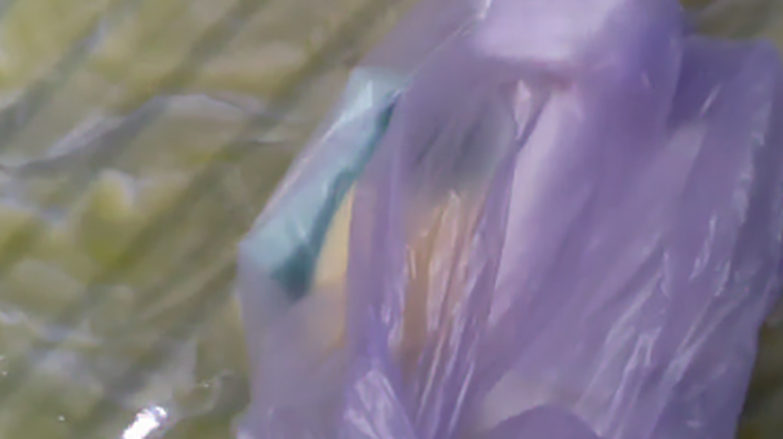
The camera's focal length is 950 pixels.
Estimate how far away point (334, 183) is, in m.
0.33
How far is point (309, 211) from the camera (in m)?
0.34
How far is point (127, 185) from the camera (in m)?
0.43
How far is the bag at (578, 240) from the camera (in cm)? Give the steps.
Physical size ≈ 18.0 cm
Endpoints: (272, 201), (782, 267)
Size in the image = √((782 − 272)² + (267 − 201)²) = 514 px
Distance = focal length × physical size / size in the image = 950 × 18.0 / 514 = 33.3 cm
